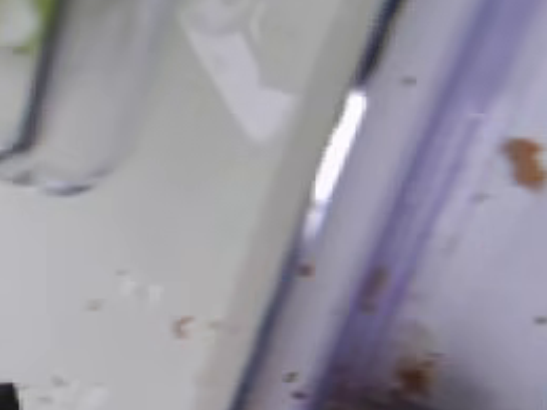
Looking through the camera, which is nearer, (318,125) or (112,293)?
(318,125)

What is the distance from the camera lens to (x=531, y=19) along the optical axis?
17.7 cm

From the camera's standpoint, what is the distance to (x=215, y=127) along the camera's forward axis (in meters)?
0.197

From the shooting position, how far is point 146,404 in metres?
0.226

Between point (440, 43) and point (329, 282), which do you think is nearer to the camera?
point (440, 43)

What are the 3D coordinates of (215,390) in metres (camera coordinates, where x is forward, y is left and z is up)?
(0.222, 0.012, -0.040)

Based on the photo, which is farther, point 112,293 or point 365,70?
point 112,293

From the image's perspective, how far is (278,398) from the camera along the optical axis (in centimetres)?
22.0

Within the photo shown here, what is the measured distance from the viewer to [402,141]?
192mm

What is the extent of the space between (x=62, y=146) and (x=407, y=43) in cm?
7.2

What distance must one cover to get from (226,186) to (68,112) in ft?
0.112

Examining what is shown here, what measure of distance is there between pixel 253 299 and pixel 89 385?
4.4 centimetres

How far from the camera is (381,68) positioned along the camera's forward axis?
186mm

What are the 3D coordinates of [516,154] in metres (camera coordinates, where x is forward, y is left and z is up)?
(0.188, -0.045, 0.009)

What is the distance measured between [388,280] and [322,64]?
0.151ft

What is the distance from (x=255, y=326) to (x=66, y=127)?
0.184 ft

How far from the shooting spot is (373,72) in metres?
0.187

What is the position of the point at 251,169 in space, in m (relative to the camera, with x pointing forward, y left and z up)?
(0.199, 0.004, 0.007)

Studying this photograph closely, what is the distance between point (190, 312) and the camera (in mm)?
215

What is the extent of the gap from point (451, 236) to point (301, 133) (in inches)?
1.38

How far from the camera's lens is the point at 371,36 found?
0.605 feet
